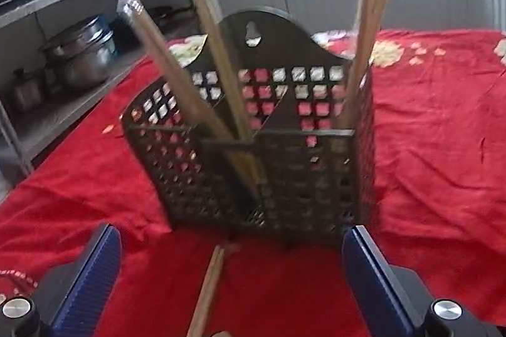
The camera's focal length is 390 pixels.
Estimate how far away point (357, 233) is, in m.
0.109
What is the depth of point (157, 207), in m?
0.353
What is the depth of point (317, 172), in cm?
23.4
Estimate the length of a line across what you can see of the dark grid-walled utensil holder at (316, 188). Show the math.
Actual span ≈ 17.0 cm
Opposite edges: (238, 230), (269, 10)
Span in the image = √((269 − 238)² + (230 − 10)²) = 222 px
